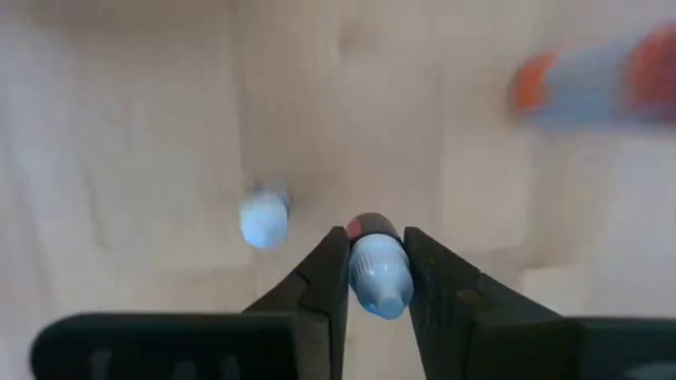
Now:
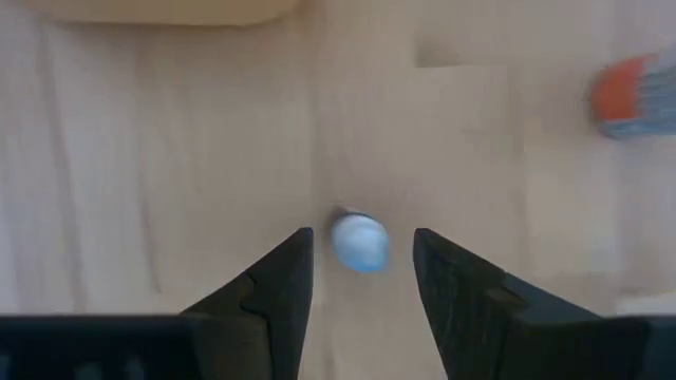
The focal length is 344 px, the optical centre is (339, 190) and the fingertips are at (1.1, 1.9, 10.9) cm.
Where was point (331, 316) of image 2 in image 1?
[255, 275]
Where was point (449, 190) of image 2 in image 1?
[364, 171]
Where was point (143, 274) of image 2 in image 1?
[89, 233]
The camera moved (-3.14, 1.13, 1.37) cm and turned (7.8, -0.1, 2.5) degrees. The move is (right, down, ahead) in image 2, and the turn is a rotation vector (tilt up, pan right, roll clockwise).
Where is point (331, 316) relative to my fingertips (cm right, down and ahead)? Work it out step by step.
Match in image 1: (255, 275)
Lens distortion: small
Without the rotation = (255, 275) rotated by (-7.8, 0.1, -2.5) degrees = (257, 331)
Parallax in x = 257 - 331 = -74 px
Pixels from centre = 257 - 339 = -82 px
Depth = (focal length * move right - pixels from centre * move ahead) / parallax = (344 * (-3.14) - (-82) * 1.37) / (-74) = (-1080.16 - (-112.34)) / (-74) = -967.82 / (-74) = 13.1 cm
Right of the camera = (x - centre x) * depth / focal length = (331 - 339) * 13.1 / 344 = -0.3 cm
Down from the camera = (y - centre y) * depth / focal length = (316 - 190) * 13.1 / 344 = 4.8 cm
From the fingertips = (right, down, depth) - fingertips = (-0.3, 4.8, 13.1) - (1.1, 1.9, 10.9) = (-1.4, 2.9, 2.2) cm
Would closing now pinch that exact spot? no
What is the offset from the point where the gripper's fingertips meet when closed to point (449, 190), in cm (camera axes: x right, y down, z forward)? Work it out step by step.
Match in image 1: (364, 171)
Lens distortion: small
Without the rotation = (364, 171) rotated by (-7.8, 0.1, -2.5) degrees = (365, 217)
Parallax in x = 365 - 449 = -84 px
Pixels from centre = 365 - 339 = 26 px
Depth = (focal length * move right - pixels from centre * move ahead) / parallax = (344 * (-3.14) - 26 * 1.37) / (-84) = (-1080.16 - 35.62) / (-84) = -1115.78 / (-84) = 13.3 cm
Right of the camera = (x - centre x) * depth / focal length = (449 - 339) * 13.3 / 344 = 4.3 cm
Down from the camera = (y - centre y) * depth / focal length = (190 - 190) * 13.3 / 344 = 0.0 cm
From the fingertips = (right, down, depth) - fingertips = (4.3, 0.0, 13.3) - (1.1, 1.9, 10.9) = (3.2, -1.9, 2.4) cm
Would closing now pinch that exact spot? no
